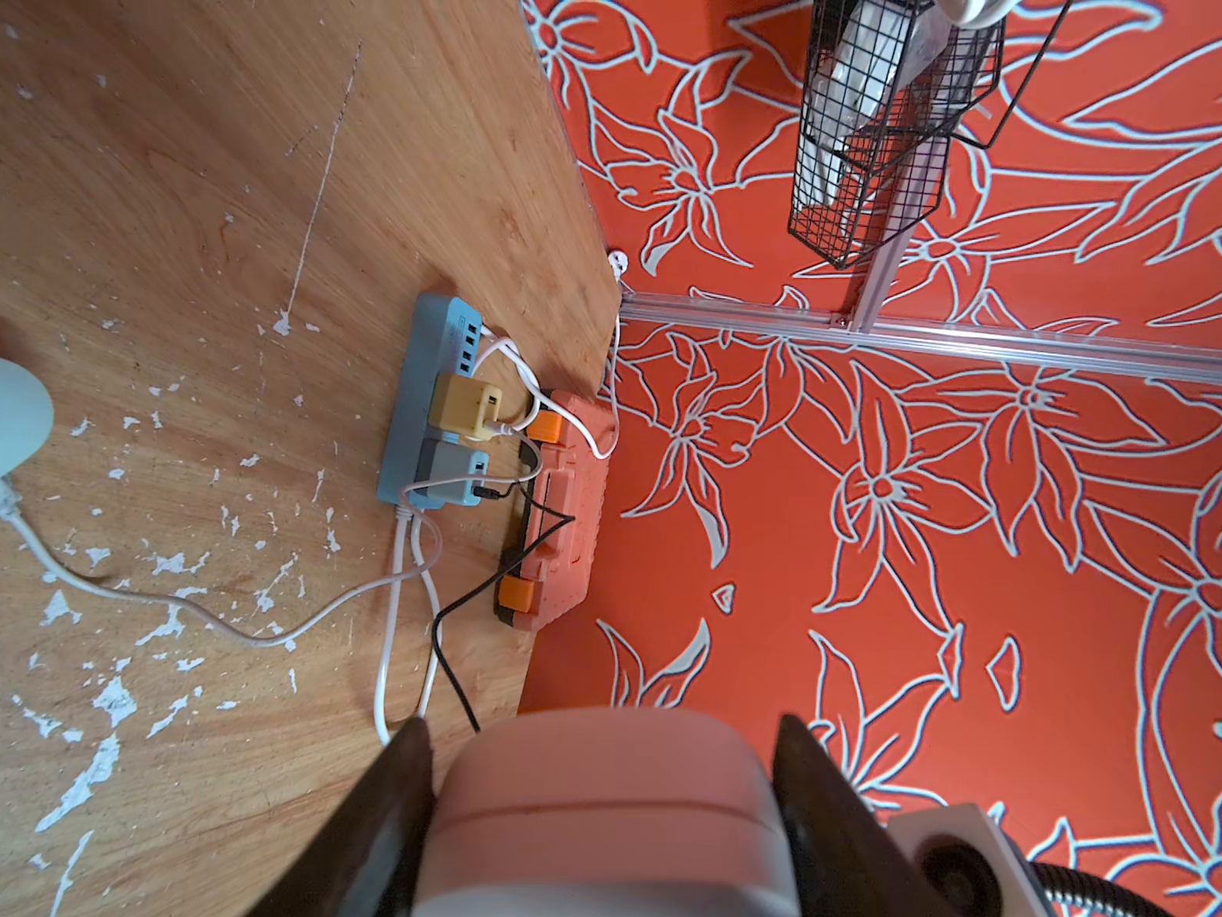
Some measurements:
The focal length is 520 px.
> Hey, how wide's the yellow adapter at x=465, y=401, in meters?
To grasp the yellow adapter at x=465, y=401, the gripper must open about 0.051 meters.
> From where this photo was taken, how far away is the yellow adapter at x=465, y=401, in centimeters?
The range from the camera to the yellow adapter at x=465, y=401 is 39.2 centimeters.
